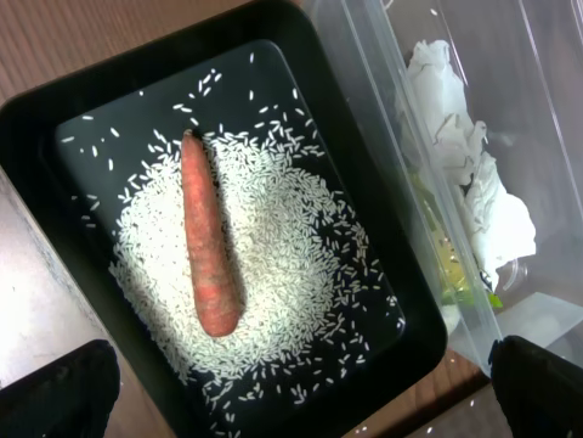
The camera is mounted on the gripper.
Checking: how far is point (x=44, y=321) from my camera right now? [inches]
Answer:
9.7 inches
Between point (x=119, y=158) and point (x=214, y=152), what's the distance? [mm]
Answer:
59 millimetres
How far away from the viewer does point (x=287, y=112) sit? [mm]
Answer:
277 millimetres
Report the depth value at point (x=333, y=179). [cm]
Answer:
28.9 centimetres
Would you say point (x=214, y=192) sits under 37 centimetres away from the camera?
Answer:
yes
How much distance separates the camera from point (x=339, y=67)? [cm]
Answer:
25.6 centimetres
